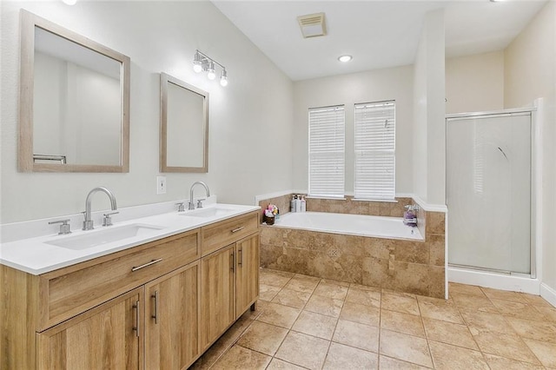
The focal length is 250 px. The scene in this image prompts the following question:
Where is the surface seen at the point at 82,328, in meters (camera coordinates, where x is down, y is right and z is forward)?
(0.50, -0.68, 0.87)

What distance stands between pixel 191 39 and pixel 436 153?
7.75 ft

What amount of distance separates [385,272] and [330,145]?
207 centimetres

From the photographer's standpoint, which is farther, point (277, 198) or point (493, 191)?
point (277, 198)

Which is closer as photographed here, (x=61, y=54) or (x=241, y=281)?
(x=61, y=54)

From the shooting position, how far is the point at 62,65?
1.24 m

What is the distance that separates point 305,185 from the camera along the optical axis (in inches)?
160

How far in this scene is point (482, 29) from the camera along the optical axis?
8.76ft

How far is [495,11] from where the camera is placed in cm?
238

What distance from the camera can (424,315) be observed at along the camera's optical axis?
2029mm

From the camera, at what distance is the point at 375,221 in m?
3.42

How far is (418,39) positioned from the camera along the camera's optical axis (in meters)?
2.82

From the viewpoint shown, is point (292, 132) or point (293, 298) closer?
point (293, 298)

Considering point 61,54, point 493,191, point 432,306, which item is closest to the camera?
point 61,54

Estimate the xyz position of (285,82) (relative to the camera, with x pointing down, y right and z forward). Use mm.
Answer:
(-1558, 113, 3830)

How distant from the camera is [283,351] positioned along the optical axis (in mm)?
1600

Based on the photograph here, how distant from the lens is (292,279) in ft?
8.91

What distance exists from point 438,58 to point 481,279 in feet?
7.34

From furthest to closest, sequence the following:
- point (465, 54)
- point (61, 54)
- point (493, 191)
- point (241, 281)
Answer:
point (465, 54)
point (493, 191)
point (241, 281)
point (61, 54)

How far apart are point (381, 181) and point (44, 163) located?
3.57 metres

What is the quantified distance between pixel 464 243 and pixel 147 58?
11.0 ft

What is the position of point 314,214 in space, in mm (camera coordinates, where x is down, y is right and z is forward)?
(442, 547, 3811)

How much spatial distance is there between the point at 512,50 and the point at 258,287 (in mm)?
3823
